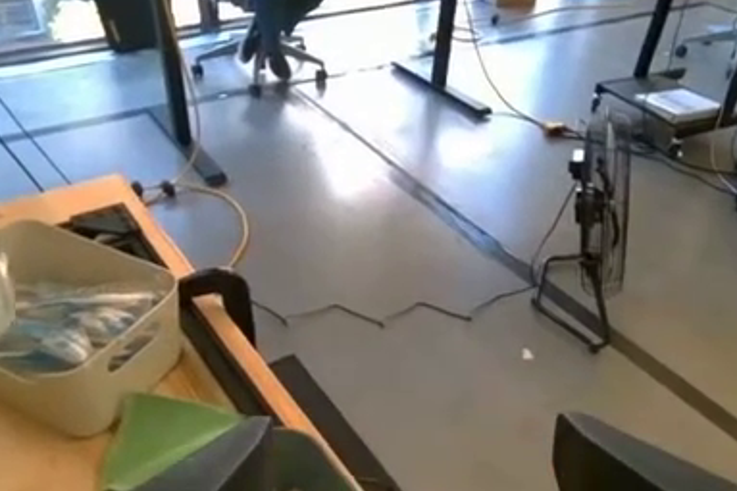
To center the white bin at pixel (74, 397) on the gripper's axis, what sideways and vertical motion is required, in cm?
22.6 cm to the left, then 15.2 cm down
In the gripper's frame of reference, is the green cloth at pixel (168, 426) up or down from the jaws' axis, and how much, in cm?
18.5 cm down
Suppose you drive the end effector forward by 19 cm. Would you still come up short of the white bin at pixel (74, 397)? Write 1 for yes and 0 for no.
1
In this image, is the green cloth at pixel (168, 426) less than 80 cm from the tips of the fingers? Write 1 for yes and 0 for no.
1
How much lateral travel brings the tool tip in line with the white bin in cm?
22.6 cm to the left
